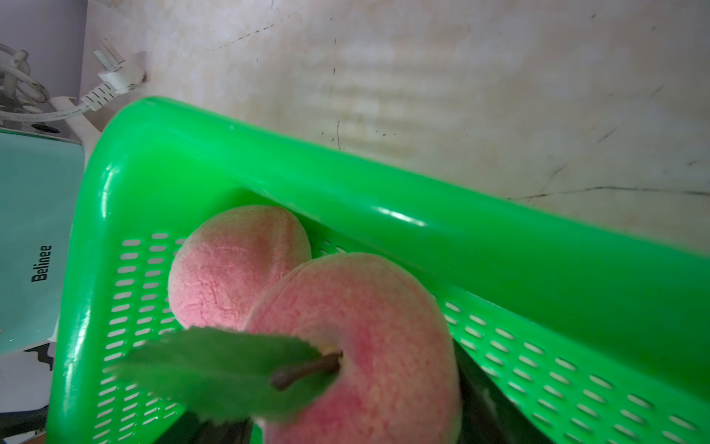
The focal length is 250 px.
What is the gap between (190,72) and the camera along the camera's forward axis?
0.246 m

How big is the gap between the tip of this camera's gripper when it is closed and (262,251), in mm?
61

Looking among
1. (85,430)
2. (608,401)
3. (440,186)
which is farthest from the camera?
(85,430)

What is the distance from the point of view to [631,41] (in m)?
0.101

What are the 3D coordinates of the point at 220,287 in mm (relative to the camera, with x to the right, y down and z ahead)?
(-60, 32, 118)

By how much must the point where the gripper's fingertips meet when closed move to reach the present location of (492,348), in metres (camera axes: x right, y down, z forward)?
(0.071, 0.011, 0.028)

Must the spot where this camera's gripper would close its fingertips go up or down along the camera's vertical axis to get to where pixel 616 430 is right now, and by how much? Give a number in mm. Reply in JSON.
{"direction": "down", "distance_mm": 33}

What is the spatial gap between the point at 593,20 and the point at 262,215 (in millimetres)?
171

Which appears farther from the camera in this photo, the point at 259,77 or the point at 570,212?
the point at 259,77

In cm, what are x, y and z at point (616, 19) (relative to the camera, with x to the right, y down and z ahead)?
(11.2, -7.6, 10.3)

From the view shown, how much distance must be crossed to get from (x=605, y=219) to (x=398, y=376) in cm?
11.2

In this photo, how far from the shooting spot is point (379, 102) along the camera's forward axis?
6.00 inches

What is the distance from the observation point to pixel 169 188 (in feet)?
0.425

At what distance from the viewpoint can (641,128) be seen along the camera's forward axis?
0.327 feet

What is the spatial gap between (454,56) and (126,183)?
0.176m

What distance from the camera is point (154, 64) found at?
0.277 m

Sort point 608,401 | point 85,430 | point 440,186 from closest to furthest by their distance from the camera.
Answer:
1. point 440,186
2. point 608,401
3. point 85,430

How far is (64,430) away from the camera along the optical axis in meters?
0.141

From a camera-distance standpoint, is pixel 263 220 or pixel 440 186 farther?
pixel 263 220

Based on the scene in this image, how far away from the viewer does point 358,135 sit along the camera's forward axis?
0.521 ft

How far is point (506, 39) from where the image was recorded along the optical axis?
0.399 ft

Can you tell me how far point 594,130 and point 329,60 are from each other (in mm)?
149

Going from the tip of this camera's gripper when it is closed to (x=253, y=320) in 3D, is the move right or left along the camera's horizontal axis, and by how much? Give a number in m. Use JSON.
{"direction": "left", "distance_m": 0.030}

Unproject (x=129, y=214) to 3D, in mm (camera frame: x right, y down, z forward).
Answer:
(-111, 0, 126)

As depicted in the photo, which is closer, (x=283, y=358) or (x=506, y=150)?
(x=283, y=358)

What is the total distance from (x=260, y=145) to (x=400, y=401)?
72mm

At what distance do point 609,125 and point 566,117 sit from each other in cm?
1.5
